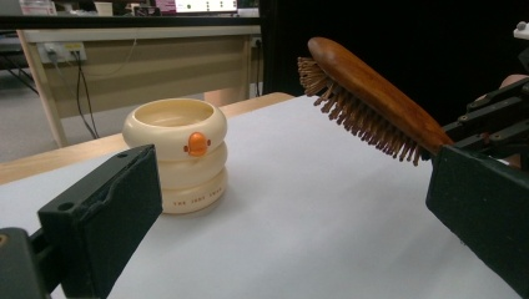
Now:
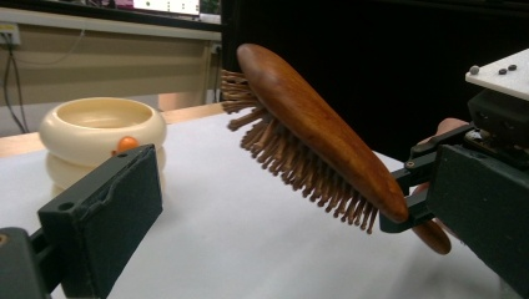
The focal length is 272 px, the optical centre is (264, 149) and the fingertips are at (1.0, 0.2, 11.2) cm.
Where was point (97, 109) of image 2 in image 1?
[165, 109]
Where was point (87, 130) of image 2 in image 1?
[161, 129]
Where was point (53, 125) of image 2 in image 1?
[132, 126]
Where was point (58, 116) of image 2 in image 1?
[136, 118]
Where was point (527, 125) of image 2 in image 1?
out of view
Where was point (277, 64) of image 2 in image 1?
[334, 47]
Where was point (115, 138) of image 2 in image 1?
[185, 135]
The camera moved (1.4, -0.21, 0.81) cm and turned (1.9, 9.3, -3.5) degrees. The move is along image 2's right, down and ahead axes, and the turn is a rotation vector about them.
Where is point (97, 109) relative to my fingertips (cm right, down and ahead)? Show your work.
Match in image 1: (165, 109)
Lens distortion: small
With the camera's turn undone = (165, 109) rotated by (-1.9, -9.3, 3.5) degrees = (115, 108)
Disparity in x = 115 - 97 = 18 px
Pixels from centre = 115 - 264 = -149 px
Depth = (focal length · move right - pixels from centre · move ahead) / disparity = (272 · 1.4 - (-149) · 0.81) / 18 = (380.8 - (-120.69)) / 18 = 501.49 / 18 = 27.9 cm
Right of the camera ≈ -17.3 cm
Down from the camera ≈ -4.2 cm
From the fingertips = (right, down, depth) - fingertips = (-17.3, -4.2, 27.9) - (1.0, 0.2, 11.2) = (-18.3, -4.4, 16.7) cm
If I closed now, would that point be between the fingertips? no
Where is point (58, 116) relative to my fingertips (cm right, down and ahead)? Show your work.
Match in image 1: (136, 118)
Lens distortion: small, but the shift is too small to rely on once the turn is undone
Depth by eye ≈ 23.4 cm
Right of the camera ≈ -18.0 cm
Down from the camera ≈ -2.9 cm
From the fingertips = (right, down, depth) - fingertips = (-18.0, -2.9, 23.4) - (1.0, 0.2, 11.2) = (-19.0, -3.1, 12.2) cm
If I closed now, would that point be between the fingertips? no
